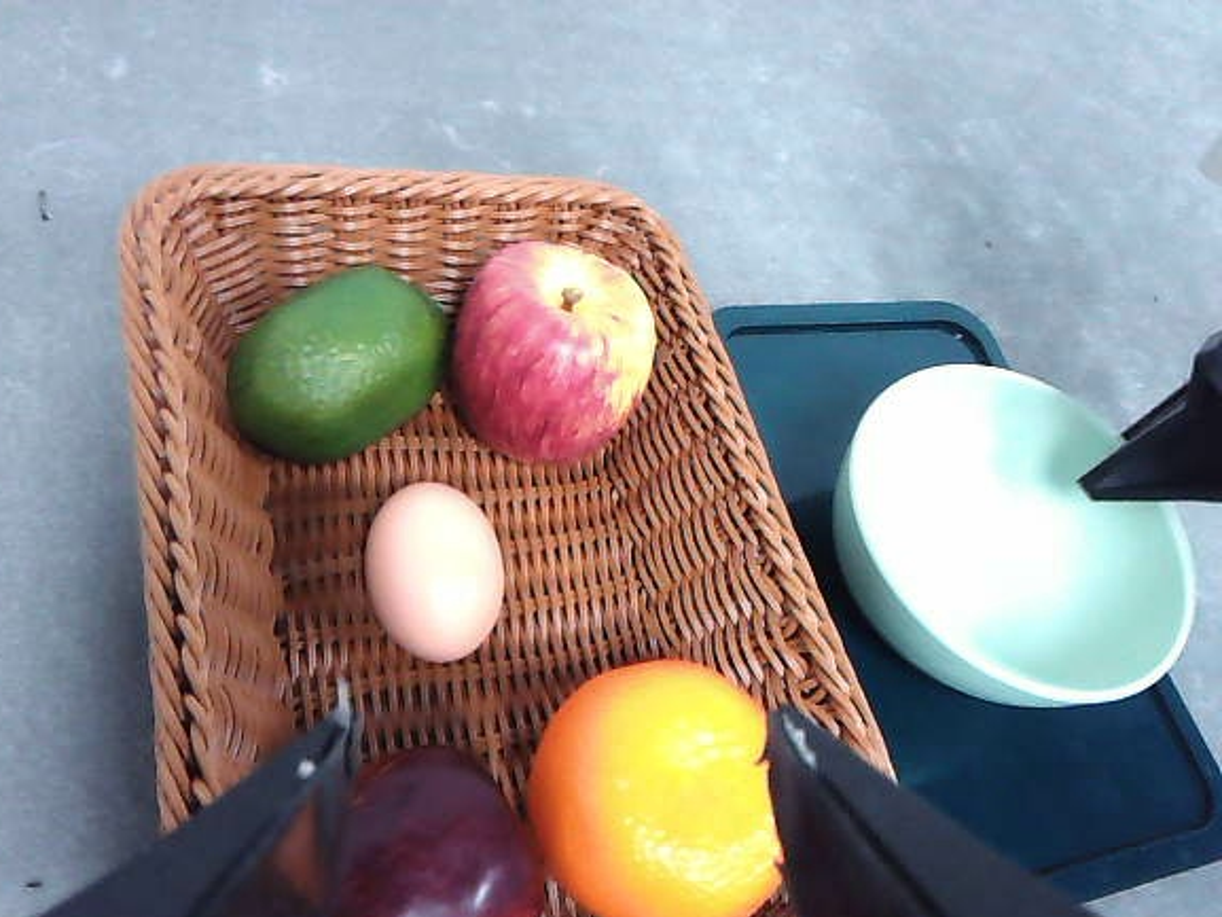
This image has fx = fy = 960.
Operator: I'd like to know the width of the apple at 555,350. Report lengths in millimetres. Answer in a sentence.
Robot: To grasp the apple at 555,350, the gripper must open about 69 mm.
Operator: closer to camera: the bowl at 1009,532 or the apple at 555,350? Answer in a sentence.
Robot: Comparing the bowl at 1009,532 with the apple at 555,350, the nearer to the camera is the apple.
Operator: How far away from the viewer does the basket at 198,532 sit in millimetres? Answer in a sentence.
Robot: Looking through the camera, the basket at 198,532 is about 267 mm away.
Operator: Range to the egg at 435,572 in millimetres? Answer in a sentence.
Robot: The z-distance from the camera to the egg at 435,572 is 295 mm.
